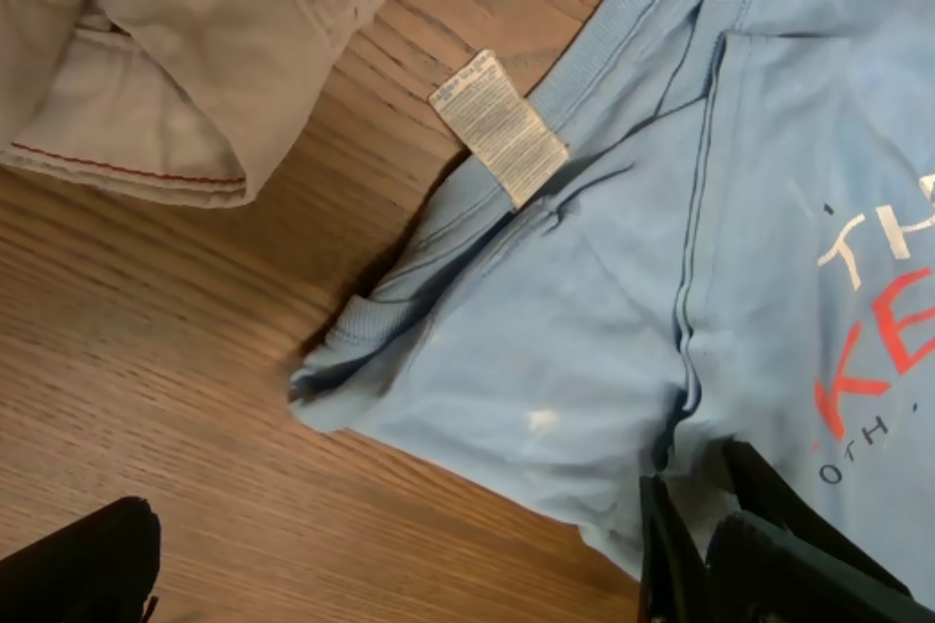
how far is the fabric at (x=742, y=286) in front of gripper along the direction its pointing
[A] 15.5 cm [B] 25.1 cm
[A] 15.5 cm
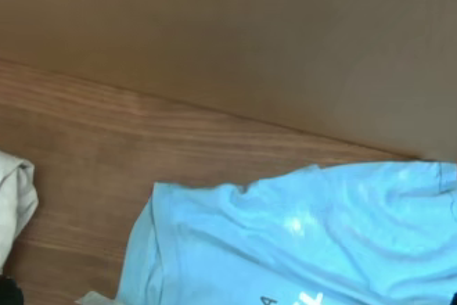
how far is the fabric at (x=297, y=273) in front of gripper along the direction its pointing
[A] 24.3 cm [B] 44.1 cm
[A] 24.3 cm
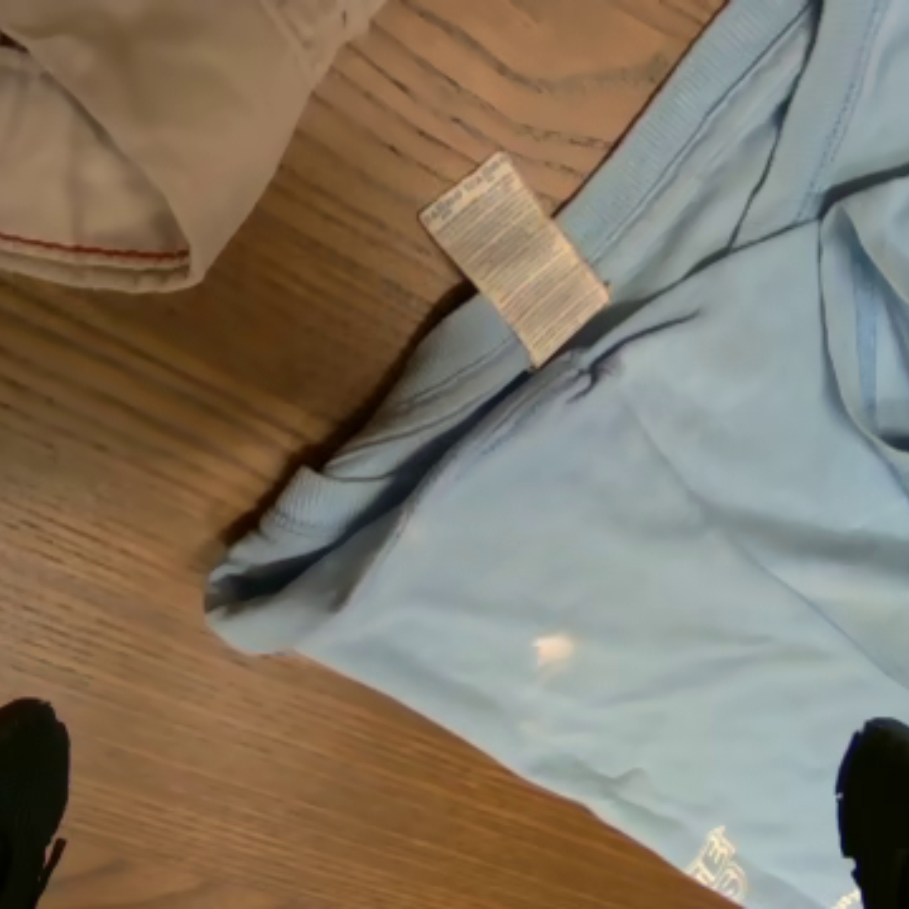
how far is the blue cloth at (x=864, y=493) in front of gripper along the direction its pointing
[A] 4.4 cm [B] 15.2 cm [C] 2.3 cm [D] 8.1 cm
[B] 15.2 cm
